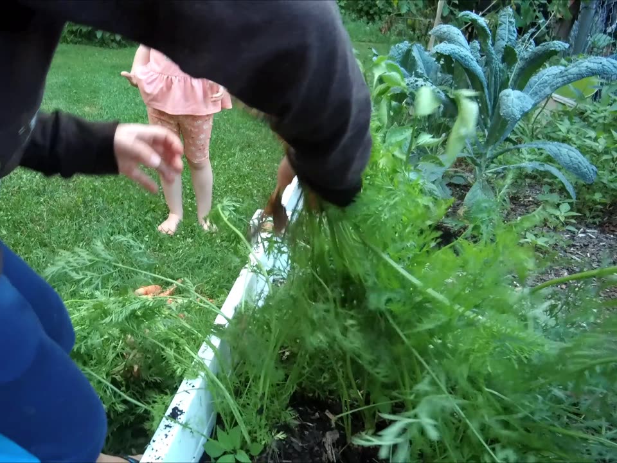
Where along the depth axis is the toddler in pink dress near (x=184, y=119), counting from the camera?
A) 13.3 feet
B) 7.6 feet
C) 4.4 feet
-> B
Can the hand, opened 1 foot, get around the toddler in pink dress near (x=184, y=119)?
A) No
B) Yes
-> B
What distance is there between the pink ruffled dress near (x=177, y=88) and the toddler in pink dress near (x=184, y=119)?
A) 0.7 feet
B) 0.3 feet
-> B
